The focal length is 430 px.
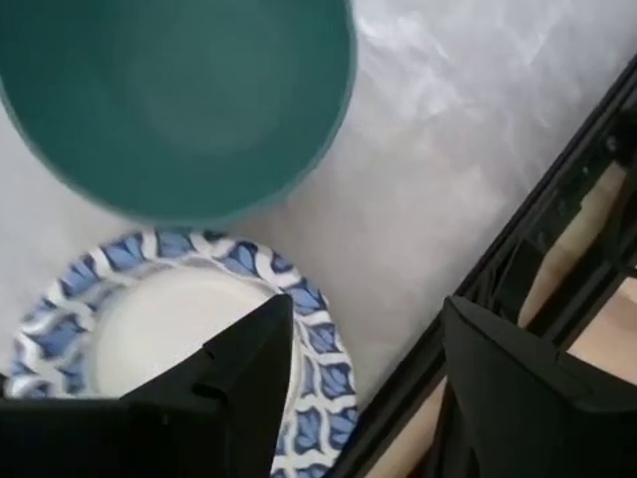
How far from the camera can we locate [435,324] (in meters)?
0.27

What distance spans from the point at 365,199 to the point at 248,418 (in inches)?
8.31

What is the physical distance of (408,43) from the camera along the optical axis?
0.25m

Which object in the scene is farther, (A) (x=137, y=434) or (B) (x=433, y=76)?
(B) (x=433, y=76)

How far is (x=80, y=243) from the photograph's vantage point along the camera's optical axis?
27.0 centimetres

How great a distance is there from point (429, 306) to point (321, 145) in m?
0.14

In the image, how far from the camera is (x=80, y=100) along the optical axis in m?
0.21

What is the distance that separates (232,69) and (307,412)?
0.20 metres

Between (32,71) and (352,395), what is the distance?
22.1 centimetres

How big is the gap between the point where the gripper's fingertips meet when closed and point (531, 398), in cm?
4.8

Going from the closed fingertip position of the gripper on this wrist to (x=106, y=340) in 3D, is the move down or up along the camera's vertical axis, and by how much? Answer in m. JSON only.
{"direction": "down", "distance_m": 0.042}

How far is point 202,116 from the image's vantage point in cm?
24.5

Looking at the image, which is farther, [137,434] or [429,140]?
[429,140]

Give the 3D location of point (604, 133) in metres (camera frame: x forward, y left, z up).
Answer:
(0.241, -0.163, 0.060)

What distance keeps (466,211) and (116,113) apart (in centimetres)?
21.1

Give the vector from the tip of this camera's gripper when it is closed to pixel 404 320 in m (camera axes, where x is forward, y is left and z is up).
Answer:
(0.171, -0.044, -0.034)

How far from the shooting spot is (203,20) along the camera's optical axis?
0.796 ft

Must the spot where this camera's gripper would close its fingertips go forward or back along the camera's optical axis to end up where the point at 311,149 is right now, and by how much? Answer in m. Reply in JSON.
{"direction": "forward", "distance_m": 0.093}

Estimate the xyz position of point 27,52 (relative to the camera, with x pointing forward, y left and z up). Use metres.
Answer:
(0.189, 0.128, 0.082)

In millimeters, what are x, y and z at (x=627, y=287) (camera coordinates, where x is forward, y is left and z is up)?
(264, -193, -30)

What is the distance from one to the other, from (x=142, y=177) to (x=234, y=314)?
0.328 feet

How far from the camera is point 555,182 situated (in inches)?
9.85

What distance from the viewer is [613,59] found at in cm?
25.5

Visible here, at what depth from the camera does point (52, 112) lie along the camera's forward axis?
0.20 m
